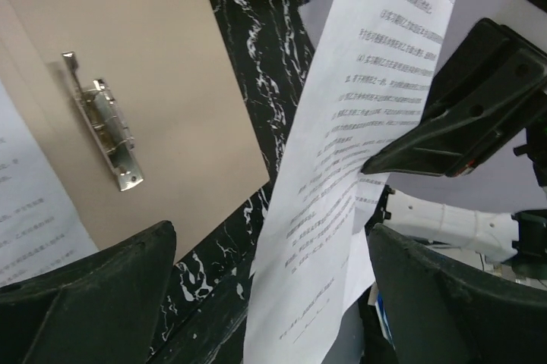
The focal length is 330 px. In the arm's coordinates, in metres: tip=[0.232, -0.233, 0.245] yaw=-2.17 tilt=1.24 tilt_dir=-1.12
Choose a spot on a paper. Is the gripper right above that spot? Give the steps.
Paper: at (23, 234)
Going straight down, the gripper lands at: (270, 224)
Offset right in the image ≈ -0.021 m
Offset up in the image ≈ -0.012 m
Image right, in the arm's axes = (cos(yaw), sin(yaw)) = (cos(-2.17), sin(-2.17)) = (-0.564, -0.826)
Image up, in the arm's axes = (-sin(yaw), cos(yaw)) = (0.826, -0.564)
Move = offset right × image right + offset up × image up = -0.021 × (-0.564, -0.826) + (-0.012) × (0.826, -0.564) = (0.002, 0.024) m
Goal = tip + move = (0.232, -0.233) + (0.002, 0.024) = (0.234, -0.209) m
Length of the move = √(0.002² + 0.024²) = 0.024 m
Lined up (within 0.02 m)? 0.024 ≥ 0.02, so no
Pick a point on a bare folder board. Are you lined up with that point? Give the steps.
Bare folder board: at (146, 45)
Going straight down, the gripper lands at: (270, 224)
Offset right in the image ≈ 0.077 m (as if seen from straight overhead; perspective puts the point's pixel left of the landing spot)
Offset up in the image ≈ 0.187 m
Image right, in the arm's axes = (cos(yaw), sin(yaw)) = (cos(-2.17), sin(-2.17)) = (-0.564, -0.826)
Image up, in the arm's axes = (-sin(yaw), cos(yaw)) = (0.826, -0.564)
Move = offset right × image right + offset up × image up = 0.077 × (-0.564, -0.826) + 0.187 × (0.826, -0.564) = (0.111, -0.169) m
Goal = tip + move = (0.232, -0.233) + (0.111, -0.169) = (0.343, -0.402) m
Length of the move = √(0.111² + (-0.169)²) = 0.202 m
Lined up (within 0.02 m)? 0.202 ≥ 0.02, so no
